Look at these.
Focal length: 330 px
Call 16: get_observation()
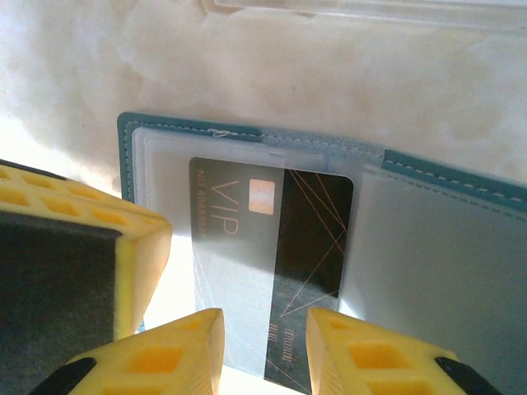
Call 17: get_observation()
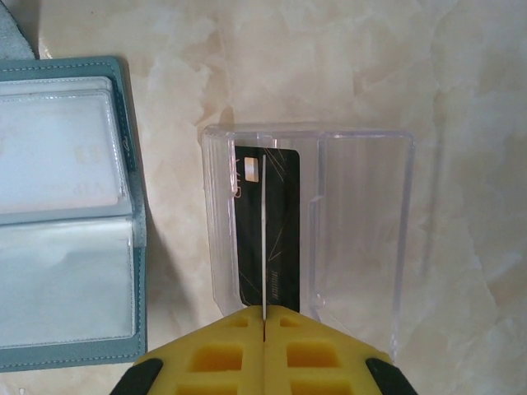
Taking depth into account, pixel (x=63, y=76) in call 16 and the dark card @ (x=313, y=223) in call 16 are 5 inches apart.
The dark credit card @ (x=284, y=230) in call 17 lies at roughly 5 inches from the camera.
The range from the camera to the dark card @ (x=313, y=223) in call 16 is 4 inches.
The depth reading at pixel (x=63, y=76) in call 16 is 5 inches.
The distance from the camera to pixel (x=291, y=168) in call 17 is 5 inches.
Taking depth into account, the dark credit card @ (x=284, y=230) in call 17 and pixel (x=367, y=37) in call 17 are 4 inches apart.
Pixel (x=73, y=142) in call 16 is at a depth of 5 inches.
